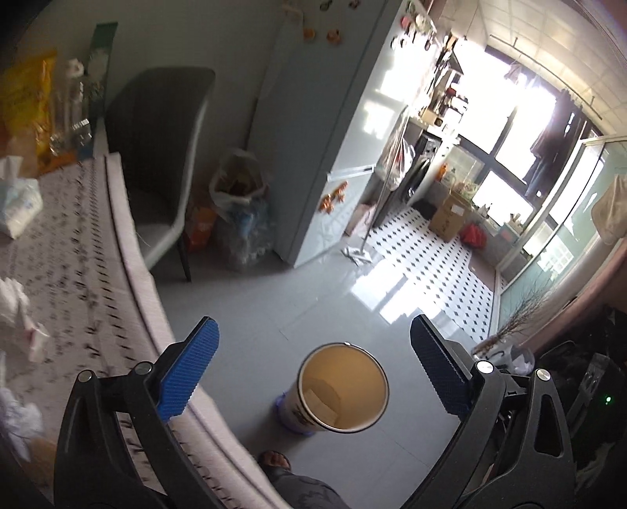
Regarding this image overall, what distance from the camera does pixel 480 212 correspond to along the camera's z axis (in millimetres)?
2360

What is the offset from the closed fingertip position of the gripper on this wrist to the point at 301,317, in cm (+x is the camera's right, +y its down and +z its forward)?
(-5.4, 28.3, 99.7)

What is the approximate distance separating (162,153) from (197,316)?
2.237 ft

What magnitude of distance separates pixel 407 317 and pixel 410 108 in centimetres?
125.8

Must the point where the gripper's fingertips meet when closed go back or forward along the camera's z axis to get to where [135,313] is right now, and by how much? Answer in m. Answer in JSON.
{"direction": "forward", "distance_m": 0.054}

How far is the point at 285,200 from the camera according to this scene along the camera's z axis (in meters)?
1.15

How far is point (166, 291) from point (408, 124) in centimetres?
171.3

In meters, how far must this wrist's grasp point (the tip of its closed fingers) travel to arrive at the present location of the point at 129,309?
0.19

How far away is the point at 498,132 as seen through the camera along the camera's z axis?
1.93 metres

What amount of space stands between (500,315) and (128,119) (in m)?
2.64

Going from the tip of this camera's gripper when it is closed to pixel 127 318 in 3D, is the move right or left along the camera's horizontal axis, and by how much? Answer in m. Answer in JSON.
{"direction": "left", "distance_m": 0.180}

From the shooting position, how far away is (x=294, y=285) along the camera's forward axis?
4.115 feet

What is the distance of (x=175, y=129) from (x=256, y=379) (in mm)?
938

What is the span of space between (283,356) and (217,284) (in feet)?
1.52

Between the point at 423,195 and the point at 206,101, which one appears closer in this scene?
the point at 206,101

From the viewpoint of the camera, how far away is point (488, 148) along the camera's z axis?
82.67 inches

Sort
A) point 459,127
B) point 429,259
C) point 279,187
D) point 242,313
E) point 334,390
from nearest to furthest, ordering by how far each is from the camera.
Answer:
1. point 334,390
2. point 242,313
3. point 279,187
4. point 429,259
5. point 459,127

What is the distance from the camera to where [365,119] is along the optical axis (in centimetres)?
85.8

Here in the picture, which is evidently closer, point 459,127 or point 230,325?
point 230,325

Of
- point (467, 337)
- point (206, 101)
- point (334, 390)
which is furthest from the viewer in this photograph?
point (467, 337)

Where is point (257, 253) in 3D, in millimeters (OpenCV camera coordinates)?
(-286, 11, 1230)

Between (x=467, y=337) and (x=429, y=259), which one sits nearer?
(x=467, y=337)

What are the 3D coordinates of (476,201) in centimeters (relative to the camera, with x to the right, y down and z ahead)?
(202.9, -61.2, 245.1)

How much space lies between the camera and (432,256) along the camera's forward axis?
1972 mm

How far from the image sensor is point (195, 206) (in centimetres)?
103.8

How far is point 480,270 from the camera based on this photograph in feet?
7.04

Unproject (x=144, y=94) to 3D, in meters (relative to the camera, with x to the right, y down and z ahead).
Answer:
(-0.603, -0.560, 0.564)
